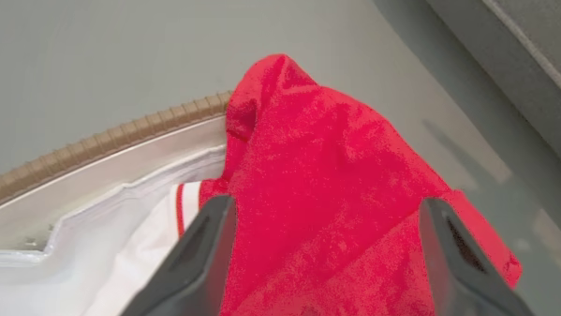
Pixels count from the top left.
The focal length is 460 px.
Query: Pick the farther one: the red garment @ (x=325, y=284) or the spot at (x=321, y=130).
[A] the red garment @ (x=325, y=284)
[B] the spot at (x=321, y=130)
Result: B
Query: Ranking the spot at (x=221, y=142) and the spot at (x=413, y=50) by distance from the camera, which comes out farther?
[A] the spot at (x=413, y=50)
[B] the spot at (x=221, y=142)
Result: A
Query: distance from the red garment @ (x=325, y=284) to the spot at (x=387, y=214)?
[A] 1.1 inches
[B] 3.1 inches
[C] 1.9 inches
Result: C
